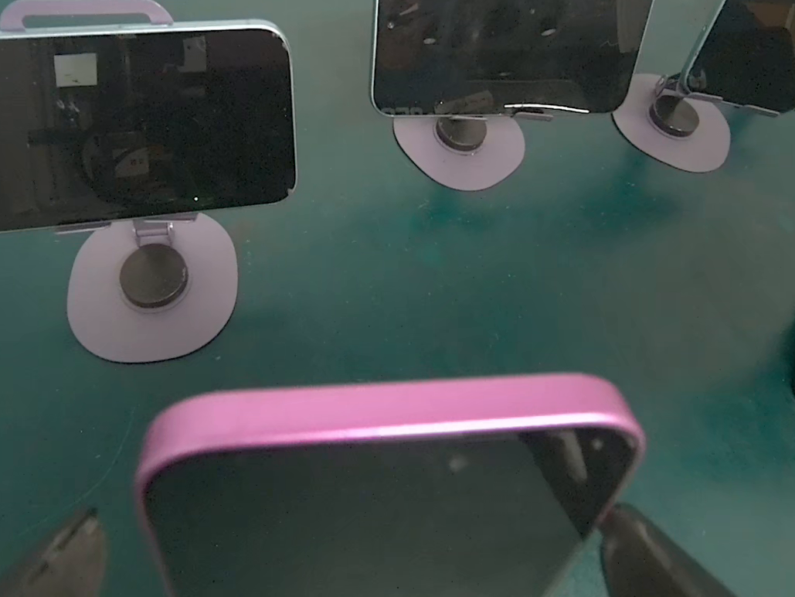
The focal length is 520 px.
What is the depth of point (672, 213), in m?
0.33
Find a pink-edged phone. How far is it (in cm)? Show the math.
Position in the image: (389, 521)
Edges: (160, 565), (582, 543)
Size in pixels = √((582 - 160)² + (565 - 543)²) = 423 px
Physical size ≈ 6.8 cm
Depth = focal length · physical size / size in pixels = 520 · 6.8 / 423 = 8.4 cm
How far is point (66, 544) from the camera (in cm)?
8.2
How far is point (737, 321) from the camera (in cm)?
29.4
